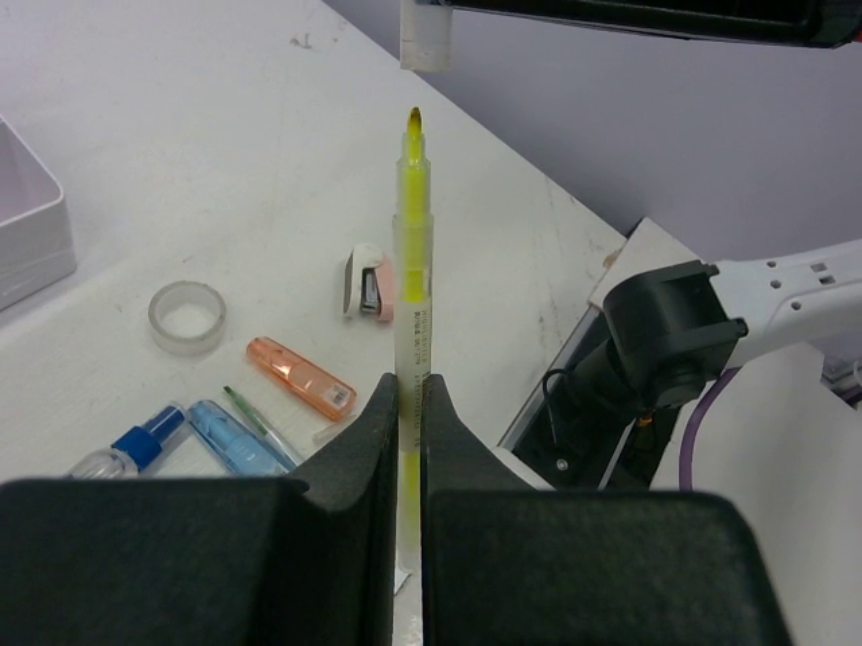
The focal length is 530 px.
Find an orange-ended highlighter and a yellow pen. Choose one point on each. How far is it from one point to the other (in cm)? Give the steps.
Orange-ended highlighter: at (327, 393), depth ≈ 37.0 cm
Yellow pen: at (414, 222), depth ≈ 12.5 cm
Difference across the image ≈ 10.2 cm
Depth difference = 37.0 - 12.5 = 24.5 cm
Total distance = √(difference across the image² + depth difference²) = √(10.2² + 24.5²) = 26.5 cm
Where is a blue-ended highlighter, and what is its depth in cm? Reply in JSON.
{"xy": [244, 454], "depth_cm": 32.8}
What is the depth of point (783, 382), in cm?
58.3
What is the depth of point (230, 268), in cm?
41.0
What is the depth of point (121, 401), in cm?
33.0
